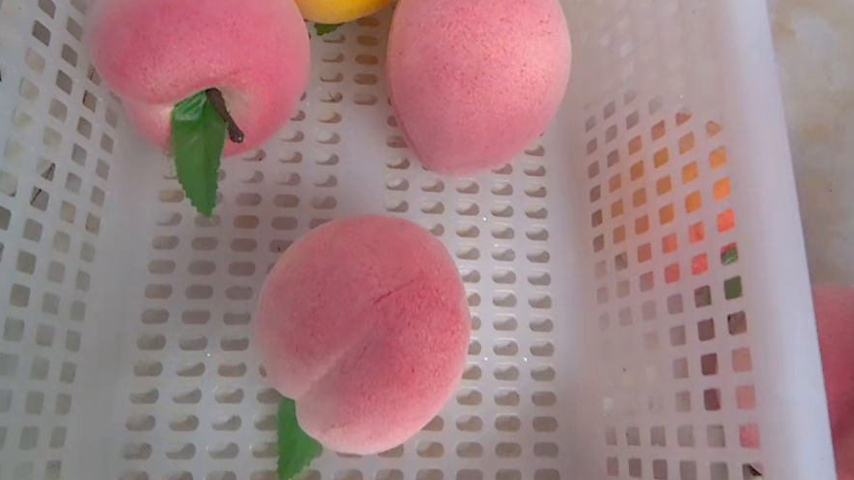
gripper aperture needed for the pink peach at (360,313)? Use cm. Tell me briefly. Looks like 7 cm.
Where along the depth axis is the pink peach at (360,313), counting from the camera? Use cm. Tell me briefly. I'd estimate 19 cm.
